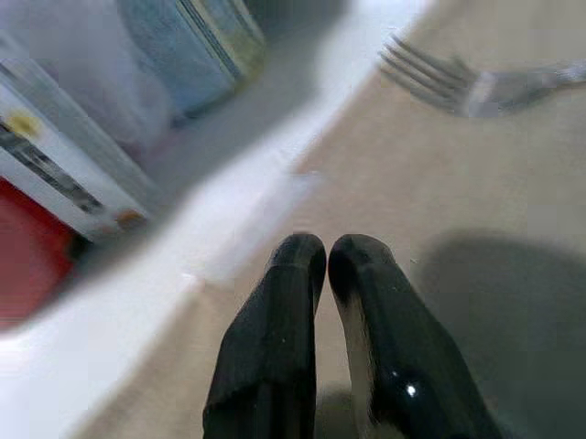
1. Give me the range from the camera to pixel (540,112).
12.7 cm
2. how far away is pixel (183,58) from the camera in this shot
25.6 cm
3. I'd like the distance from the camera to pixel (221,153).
22.6 cm
